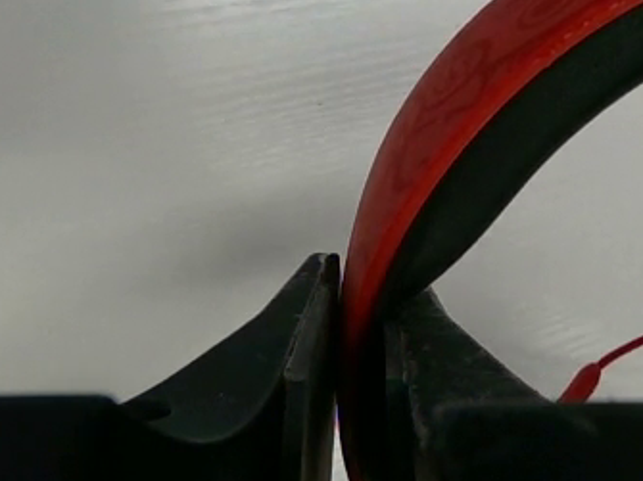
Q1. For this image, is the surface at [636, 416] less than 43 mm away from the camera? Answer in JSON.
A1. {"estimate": true}

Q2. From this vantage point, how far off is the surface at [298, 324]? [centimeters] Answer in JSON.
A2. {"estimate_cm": 10.5}

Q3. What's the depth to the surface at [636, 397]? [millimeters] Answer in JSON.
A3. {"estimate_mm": 351}

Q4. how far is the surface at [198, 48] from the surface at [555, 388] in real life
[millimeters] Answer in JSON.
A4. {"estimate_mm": 214}

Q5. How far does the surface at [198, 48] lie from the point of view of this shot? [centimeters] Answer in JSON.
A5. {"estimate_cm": 28.3}

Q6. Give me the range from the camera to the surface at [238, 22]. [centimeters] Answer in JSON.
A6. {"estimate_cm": 28.5}

